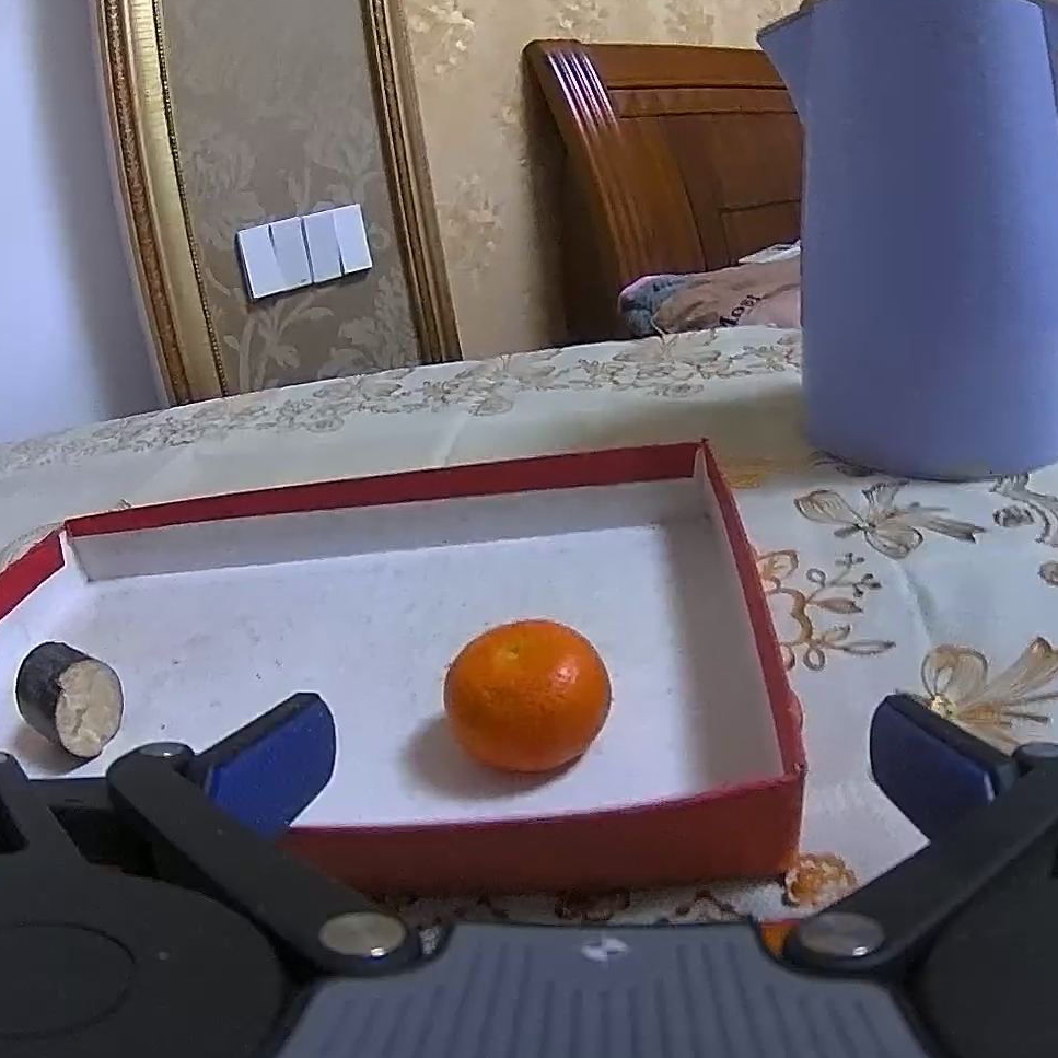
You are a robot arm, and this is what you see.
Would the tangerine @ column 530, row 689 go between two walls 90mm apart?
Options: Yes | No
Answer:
Yes
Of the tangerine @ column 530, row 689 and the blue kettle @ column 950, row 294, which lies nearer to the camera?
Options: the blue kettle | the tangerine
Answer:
the tangerine
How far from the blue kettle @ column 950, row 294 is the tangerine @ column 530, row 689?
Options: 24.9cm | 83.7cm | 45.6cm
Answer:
24.9cm
